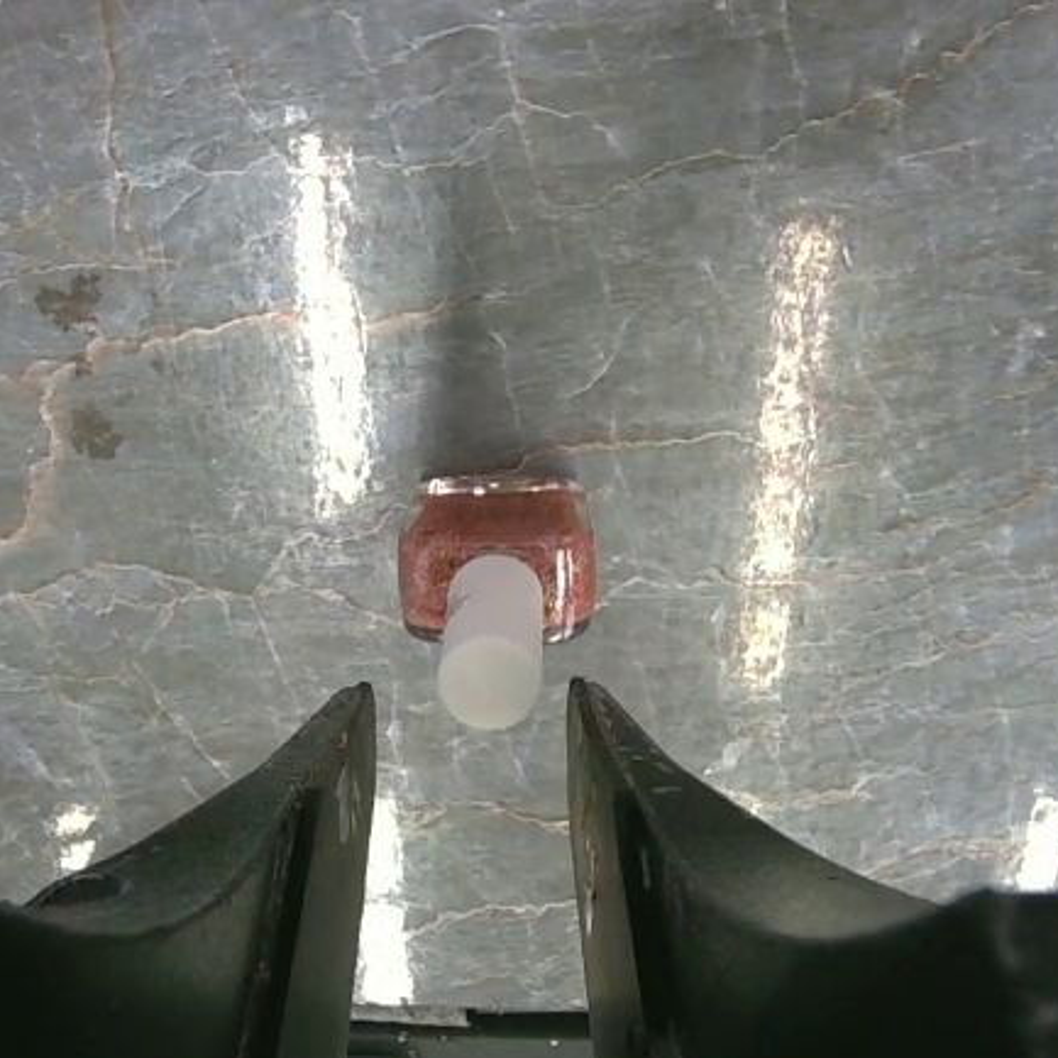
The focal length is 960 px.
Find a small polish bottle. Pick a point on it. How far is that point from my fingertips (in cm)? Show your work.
Where the fingertips would meet: at (469, 709), depth ≈ 14.9 cm
Small polish bottle: at (497, 560), depth ≈ 16.1 cm
Forward = object depth - fingertip depth = 16.1 - 14.9 = 1.2 cm
Right of the fingertips ≈ 0.4 cm
Down from the fingertips ≈ -2.3 cm
Straight-line distance = √(forward² + right² + down²) = √(1.2² + 0.4² + (-2.3)²) = 2.6 cm
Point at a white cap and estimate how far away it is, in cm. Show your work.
Position in the image: (492, 665)
Edges: (443, 642), (541, 642)
Size in the image = 541 - 443 = 98 px
Real size ≈ 1.4 cm
Distance from the camera = focal length × real size / size in the image = 960 × 1.4 / 98 = 13.7 cm
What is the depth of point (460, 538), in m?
0.166
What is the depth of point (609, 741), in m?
0.118
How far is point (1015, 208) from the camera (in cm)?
16.8
